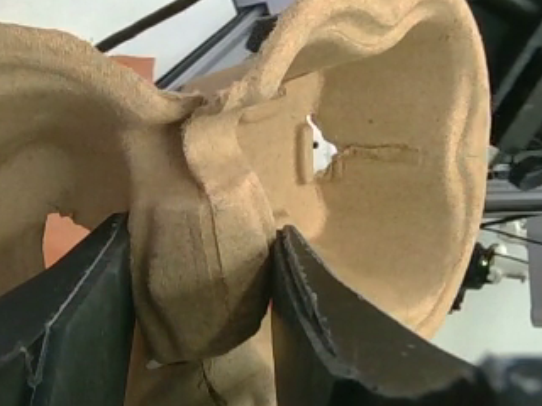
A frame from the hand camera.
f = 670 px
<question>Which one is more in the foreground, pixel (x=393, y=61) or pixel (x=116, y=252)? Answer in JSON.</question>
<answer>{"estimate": "pixel (x=116, y=252)"}</answer>
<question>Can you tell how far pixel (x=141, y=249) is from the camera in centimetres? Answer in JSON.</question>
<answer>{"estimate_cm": 13.2}</answer>
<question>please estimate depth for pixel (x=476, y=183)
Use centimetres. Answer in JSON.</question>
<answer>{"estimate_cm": 19.5}</answer>
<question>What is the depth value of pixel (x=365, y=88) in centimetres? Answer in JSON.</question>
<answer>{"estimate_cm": 19.3}</answer>
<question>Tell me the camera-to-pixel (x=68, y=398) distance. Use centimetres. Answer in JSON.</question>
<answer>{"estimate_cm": 8.9}</answer>
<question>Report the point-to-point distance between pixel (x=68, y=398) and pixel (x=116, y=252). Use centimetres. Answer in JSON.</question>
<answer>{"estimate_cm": 3.6}</answer>
